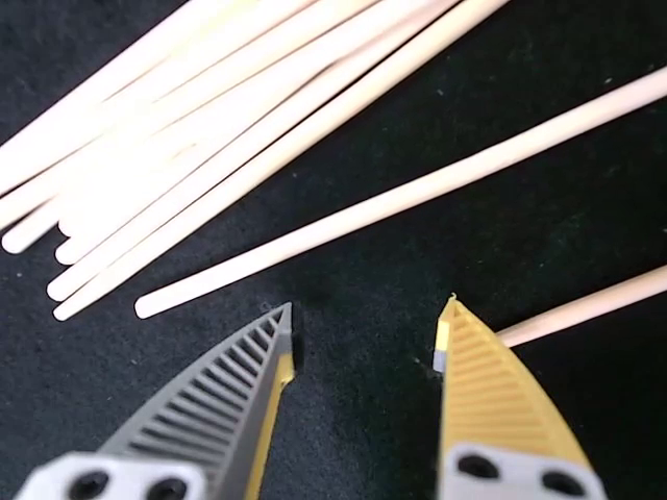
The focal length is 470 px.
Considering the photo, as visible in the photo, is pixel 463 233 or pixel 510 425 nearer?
pixel 510 425

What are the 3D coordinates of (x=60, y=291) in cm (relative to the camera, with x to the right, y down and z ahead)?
(-7.1, 1.3, 13.0)

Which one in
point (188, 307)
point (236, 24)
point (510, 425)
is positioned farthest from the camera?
point (188, 307)

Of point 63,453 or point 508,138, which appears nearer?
point 508,138

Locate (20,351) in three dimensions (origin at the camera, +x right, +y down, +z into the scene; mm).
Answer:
(-90, 32, 141)

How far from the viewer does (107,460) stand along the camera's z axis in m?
0.073

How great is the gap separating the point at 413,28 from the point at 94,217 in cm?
9.0

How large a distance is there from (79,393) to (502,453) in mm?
124

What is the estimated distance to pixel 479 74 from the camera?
0.110 meters

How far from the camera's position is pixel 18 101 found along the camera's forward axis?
118 millimetres

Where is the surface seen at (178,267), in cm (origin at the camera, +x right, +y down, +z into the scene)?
(-3.9, 0.6, 13.0)

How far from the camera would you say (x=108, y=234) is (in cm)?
12.5

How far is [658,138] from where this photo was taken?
112mm

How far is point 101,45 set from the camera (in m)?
0.113

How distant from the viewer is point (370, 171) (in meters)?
0.118

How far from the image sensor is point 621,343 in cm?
12.9

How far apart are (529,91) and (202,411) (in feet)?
0.325

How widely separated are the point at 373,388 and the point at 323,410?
1.7 cm

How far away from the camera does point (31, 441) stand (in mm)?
152

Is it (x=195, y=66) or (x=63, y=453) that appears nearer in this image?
(x=195, y=66)

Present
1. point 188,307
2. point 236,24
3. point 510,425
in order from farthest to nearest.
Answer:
point 188,307 > point 236,24 > point 510,425

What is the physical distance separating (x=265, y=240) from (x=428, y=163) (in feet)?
0.152

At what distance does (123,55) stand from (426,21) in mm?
68
